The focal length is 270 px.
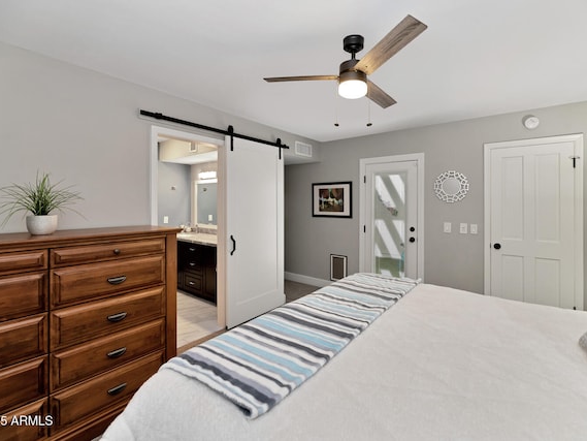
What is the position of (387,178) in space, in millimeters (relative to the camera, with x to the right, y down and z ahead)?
(1419, -633, 4038)

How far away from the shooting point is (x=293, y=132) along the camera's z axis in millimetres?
4170

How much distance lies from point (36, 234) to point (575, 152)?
15.5ft

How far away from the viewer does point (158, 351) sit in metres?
2.16

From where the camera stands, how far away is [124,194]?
8.06 ft

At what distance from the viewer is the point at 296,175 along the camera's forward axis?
5191 millimetres

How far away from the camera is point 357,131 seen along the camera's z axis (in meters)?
4.01

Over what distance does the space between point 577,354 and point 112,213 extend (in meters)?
3.12

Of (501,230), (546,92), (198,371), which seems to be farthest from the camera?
(501,230)

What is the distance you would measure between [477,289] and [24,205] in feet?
14.7

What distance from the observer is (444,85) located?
2.43 meters

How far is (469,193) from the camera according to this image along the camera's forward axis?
3360mm

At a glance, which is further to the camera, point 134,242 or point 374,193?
point 374,193

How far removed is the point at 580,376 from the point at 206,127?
3280mm

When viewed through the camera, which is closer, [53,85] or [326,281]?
[53,85]

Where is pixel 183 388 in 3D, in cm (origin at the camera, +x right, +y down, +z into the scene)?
(-40, 62, 103)

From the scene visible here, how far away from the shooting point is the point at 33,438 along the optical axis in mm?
1613

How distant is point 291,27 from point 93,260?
75.6 inches

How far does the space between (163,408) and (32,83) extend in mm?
2365

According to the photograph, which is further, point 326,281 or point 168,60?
point 326,281

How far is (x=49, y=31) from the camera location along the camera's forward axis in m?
1.81

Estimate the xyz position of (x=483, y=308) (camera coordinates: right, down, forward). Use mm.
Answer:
(1246, 574, 1730)

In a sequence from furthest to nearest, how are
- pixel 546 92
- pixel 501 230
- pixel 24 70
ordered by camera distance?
1. pixel 501 230
2. pixel 546 92
3. pixel 24 70
